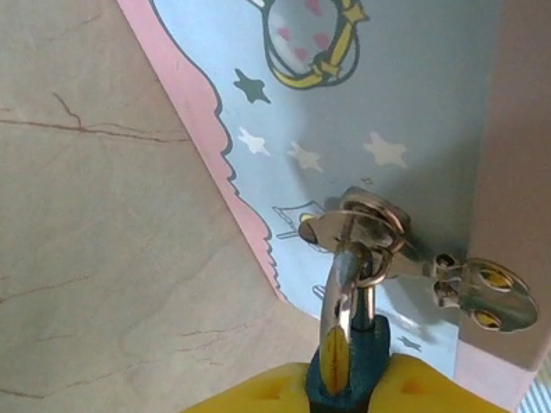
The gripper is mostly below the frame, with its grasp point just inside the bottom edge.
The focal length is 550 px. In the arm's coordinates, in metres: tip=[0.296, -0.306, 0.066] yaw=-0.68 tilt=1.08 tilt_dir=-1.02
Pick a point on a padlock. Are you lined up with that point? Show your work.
Padlock: at (367, 363)
Where the gripper would land, going straight down: (133, 284)
Gap right in the image ≈ 0.001 m
Gap up in the image ≈ 0.013 m, ignoring height (the point only appears below the landing spot because of the viewpoint)
Image right, in the arm's axes = (cos(yaw), sin(yaw)) = (cos(-0.68), sin(-0.68)) = (0.778, -0.629)
Image up, in the arm's axes = (-sin(yaw), cos(yaw)) = (0.629, 0.778)
Move = gap right · image right + gap up · image up = 0.001 · (0.778, -0.629) + 0.013 · (0.629, 0.778) = (0.009, 0.009) m
New position = tip + move = (0.296, -0.306) + (0.009, 0.009) = (0.305, -0.297) m
Length of the move = √(0.009² + 0.009²) = 0.013 m
Lined up (within 0.02 m)? 0.013 < 0.02, so yes
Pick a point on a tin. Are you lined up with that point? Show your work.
Tin: at (356, 17)
Where the gripper would land, going straight down: (133, 284)
Gap right in the image ≈ 0.011 m
Gap up in the image ≈ 0.063 m
Image right, in the arm's axes = (cos(yaw), sin(yaw)) = (cos(-0.68), sin(-0.68)) = (0.778, -0.629)
Image up, in the arm's axes = (-sin(yaw), cos(yaw)) = (0.629, 0.778)
Move = gap right · image right + gap up · image up = 0.011 · (0.778, -0.629) + 0.063 · (0.629, 0.778) = (0.048, 0.042) m
New position = tip + move = (0.296, -0.306) + (0.048, 0.042) = (0.344, -0.264) m
Length of the move = √(0.048² + 0.042²) = 0.064 m
Lined up (within 0.02 m)? 0.064 ≥ 0.02, so no
